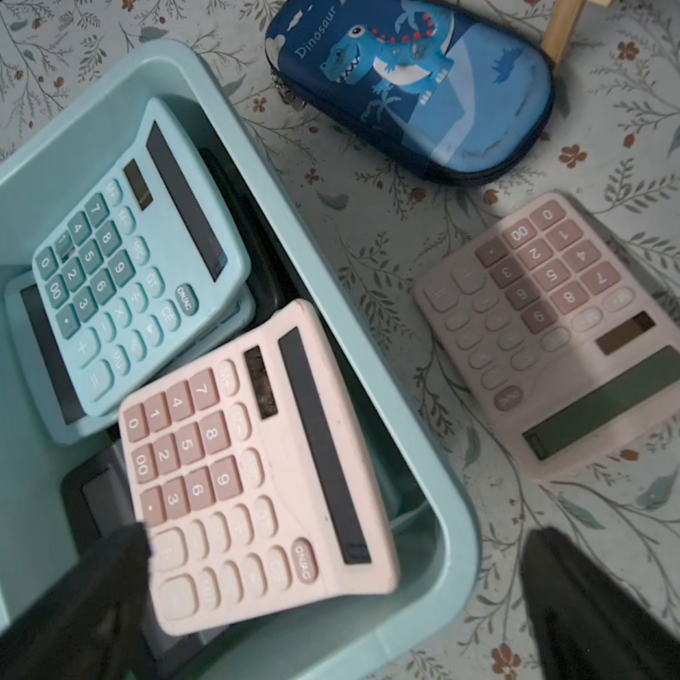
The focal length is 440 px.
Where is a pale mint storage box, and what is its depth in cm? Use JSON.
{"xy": [314, 647], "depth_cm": 17.9}
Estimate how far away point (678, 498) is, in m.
0.270
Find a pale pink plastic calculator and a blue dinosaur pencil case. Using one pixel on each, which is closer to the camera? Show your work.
Pale pink plastic calculator: at (577, 363), depth: about 27.0 cm
Blue dinosaur pencil case: at (422, 76), depth: about 30.8 cm
Compare the depths: 27.0 < 30.8
Closer: pale pink plastic calculator
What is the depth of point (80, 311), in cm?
26.5
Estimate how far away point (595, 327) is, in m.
0.273
